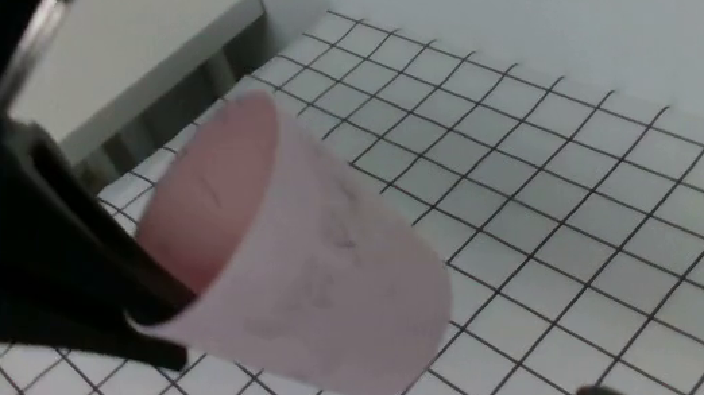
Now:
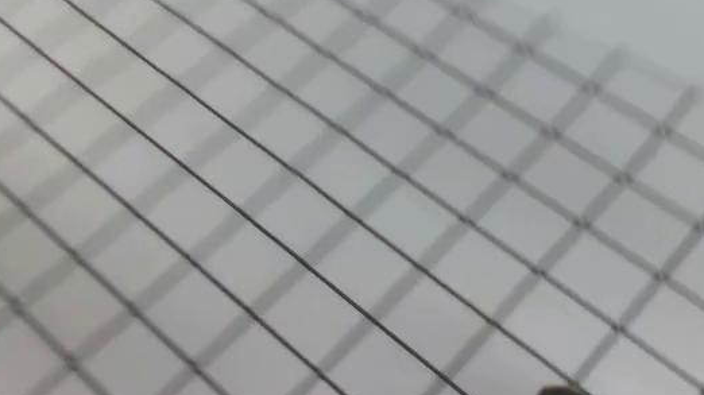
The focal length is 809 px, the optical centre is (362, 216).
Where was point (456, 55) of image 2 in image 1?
[584, 111]
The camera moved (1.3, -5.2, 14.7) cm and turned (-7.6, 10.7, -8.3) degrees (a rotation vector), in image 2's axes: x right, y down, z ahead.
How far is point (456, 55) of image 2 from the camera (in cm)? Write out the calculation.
Same point in image 1: (584, 111)
Lens distortion: small
With the camera's turn undone = (584, 111) rotated by (7.6, -10.7, 8.3) degrees = (452, 27)
Disparity in y = 27 - 55 = -28 px
Pixels from centre = 27 - 216 = -189 px
Depth = (focal length * move down - pixels from centre * move ahead) / disparity = (809 * (-5.2) - (-189) * 14.7) / (-28) = (-4206.8 - (-2778.3)) / (-28) = -1428.5 / (-28) = 51.0 cm
